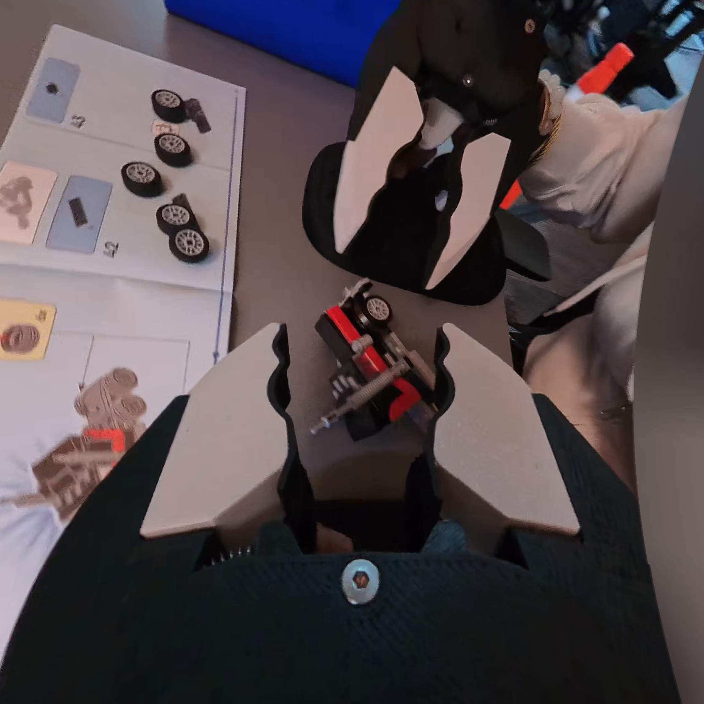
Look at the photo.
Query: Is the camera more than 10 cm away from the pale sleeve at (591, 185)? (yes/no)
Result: Yes
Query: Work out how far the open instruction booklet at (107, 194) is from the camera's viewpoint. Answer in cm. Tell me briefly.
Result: Approximately 20.8 cm.
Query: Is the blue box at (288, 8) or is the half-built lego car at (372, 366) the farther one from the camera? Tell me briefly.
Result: Probably the blue box.
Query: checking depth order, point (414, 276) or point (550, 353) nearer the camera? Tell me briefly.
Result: Closer: point (414, 276)
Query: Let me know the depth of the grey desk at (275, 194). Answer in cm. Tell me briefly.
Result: The depth is 25.5 cm.
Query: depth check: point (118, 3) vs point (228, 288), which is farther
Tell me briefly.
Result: Point (118, 3) is farther.
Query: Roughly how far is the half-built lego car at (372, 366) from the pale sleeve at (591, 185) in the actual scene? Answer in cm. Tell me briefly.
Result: 25.8 cm
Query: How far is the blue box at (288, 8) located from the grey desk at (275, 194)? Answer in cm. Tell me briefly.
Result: Estimated: 16.2 cm.
